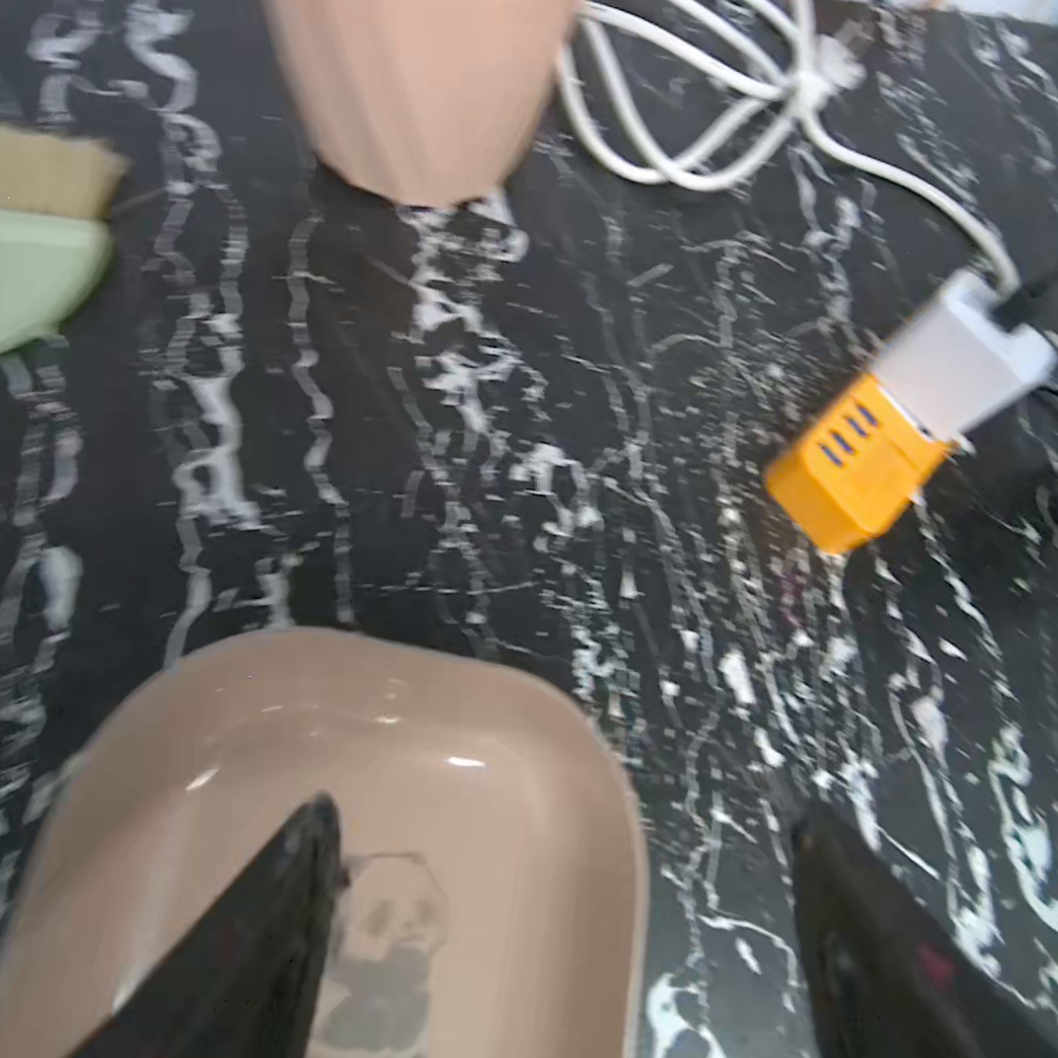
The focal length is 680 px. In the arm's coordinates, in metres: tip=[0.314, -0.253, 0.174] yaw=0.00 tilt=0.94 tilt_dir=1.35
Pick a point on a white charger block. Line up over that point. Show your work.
White charger block: pixel (958, 365)
Where the gripper would land: (438, 817)
Offset right in the picture: about 0.201 m
Offset up in the picture: about 0.162 m
Picture right, in the arm's axes = (cos(yaw), sin(yaw)) = (cos(0.00), sin(0.00)) = (1.000, 0.000)
Picture up, in the arm's axes = (-sin(yaw), cos(yaw)) = (0.000, 1.000)
Move = offset right * picture right + offset up * picture up = 0.201 * (1.000, 0.000) + 0.162 * (0.000, 1.000) = (0.201, 0.162) m
Target = tip + move = (0.314, -0.253) + (0.201, 0.162) = (0.515, -0.091) m
Length of the move = sqrt(0.201^2 + 0.162^2) = 0.258 m
Lined up to begin with (within 0.02 m)? 0.258 >= 0.02, so no
